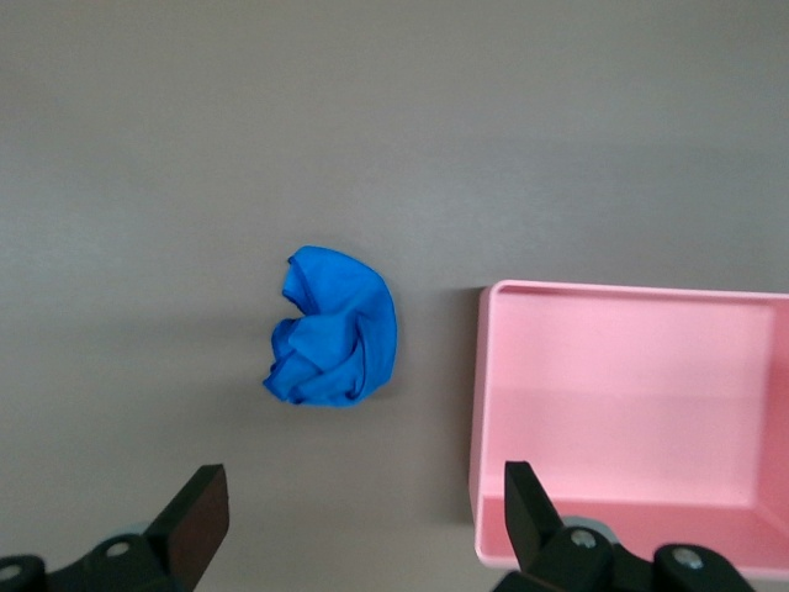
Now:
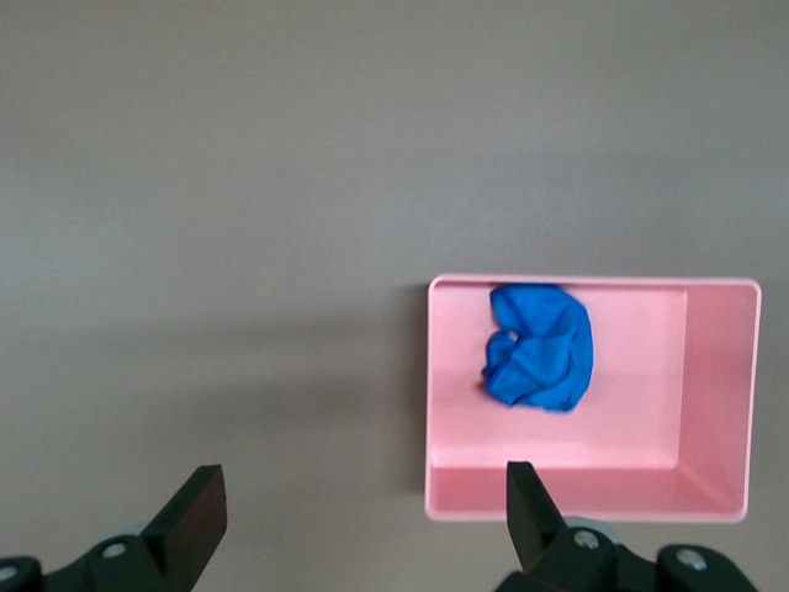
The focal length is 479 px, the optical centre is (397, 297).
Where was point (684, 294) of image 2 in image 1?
[767, 309]
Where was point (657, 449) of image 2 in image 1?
[730, 485]
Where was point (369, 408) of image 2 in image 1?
[405, 427]
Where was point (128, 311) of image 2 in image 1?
[138, 309]
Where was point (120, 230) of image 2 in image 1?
[132, 217]
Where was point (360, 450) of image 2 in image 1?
[394, 474]
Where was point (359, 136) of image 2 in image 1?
[406, 119]
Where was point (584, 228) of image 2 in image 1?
[657, 232]
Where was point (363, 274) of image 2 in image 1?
[405, 276]
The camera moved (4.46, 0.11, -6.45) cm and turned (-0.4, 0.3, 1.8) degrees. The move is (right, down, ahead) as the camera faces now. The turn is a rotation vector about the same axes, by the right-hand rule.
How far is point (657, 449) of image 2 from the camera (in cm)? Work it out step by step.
In image 1: (730, 485)
Lens distortion: small
Corrected for the turn = (730, 485) rotated by (0.4, -0.3, -1.8) degrees = (731, 470)
Disparity in x = 731 - 657 = 74 px
Pixels from centre = 731 - 397 = 334 px
Depth = (focal length · move right - pixels from centre · move ahead) / disparity = (479 · 4.46 - 334 · (-6.45)) / 74 = (2136.34 - (-2154.3)) / 74 = 4290.64 / 74 = 58.0 cm
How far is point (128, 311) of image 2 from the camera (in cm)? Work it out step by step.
In image 1: (138, 309)
Lens distortion: small
Corrected for the turn = (138, 309) rotated by (0.4, -0.3, -1.8) degrees = (135, 314)
Disparity in x = 135 - 128 = 7 px, too small to triangulate
Depth by eye ≈ 56.2 cm
